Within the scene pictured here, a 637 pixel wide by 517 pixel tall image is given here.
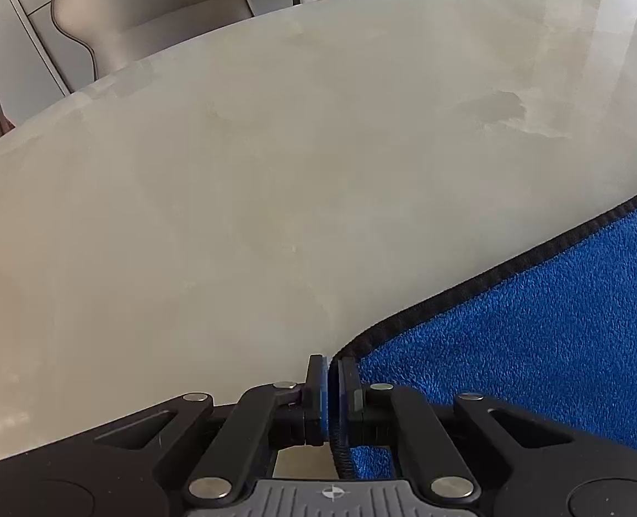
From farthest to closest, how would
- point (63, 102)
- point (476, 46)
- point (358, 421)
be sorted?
1. point (63, 102)
2. point (476, 46)
3. point (358, 421)

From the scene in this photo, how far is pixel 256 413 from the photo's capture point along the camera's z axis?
85 mm

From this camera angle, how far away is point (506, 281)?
0.17 metres

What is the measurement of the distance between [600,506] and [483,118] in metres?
0.24

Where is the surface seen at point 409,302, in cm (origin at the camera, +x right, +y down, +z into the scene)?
(4.1, 2.0, 18.1)

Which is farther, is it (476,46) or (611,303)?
(476,46)

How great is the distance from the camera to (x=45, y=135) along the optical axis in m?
0.34

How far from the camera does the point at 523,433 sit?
0.246ft

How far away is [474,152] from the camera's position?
0.735ft

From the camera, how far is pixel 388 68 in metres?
0.28

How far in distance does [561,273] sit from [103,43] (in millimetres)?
971

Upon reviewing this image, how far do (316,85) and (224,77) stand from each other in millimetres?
87

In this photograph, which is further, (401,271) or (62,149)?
(62,149)

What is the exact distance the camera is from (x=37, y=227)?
0.26m

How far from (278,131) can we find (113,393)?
18.6 centimetres

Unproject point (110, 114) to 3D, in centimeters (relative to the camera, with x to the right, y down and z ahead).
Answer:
(-18.8, -13.0, 32.1)

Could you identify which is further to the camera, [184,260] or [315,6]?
[315,6]

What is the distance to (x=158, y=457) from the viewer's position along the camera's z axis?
2.55 inches

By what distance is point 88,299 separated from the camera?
0.698 ft

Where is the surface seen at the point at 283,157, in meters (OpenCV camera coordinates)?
(-0.021, -0.061, 0.245)

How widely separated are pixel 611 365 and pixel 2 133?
3.035 ft

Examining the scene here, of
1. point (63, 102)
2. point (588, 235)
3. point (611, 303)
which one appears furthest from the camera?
point (63, 102)

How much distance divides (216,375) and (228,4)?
86.6 centimetres
